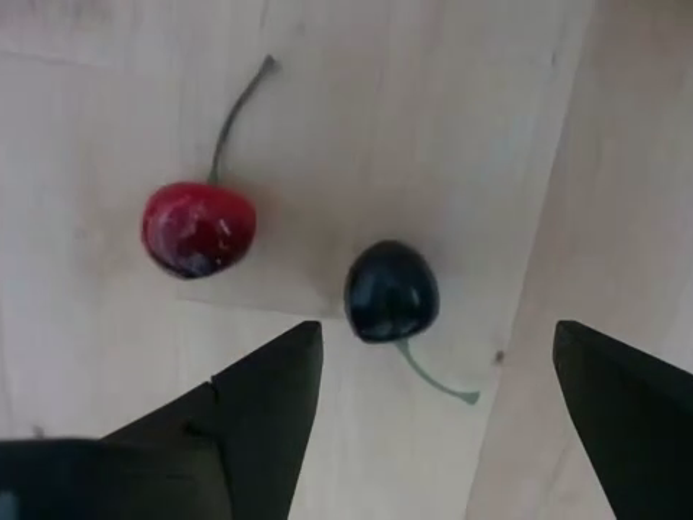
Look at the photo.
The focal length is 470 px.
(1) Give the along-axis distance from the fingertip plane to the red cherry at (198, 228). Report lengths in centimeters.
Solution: ~0.5 centimeters
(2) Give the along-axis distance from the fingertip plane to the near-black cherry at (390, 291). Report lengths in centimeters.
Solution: ~0.5 centimeters
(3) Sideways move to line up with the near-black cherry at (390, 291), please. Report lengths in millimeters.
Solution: left 13 millimeters
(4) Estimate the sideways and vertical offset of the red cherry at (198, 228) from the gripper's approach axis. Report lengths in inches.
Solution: left 2.2 inches; up 1.1 inches
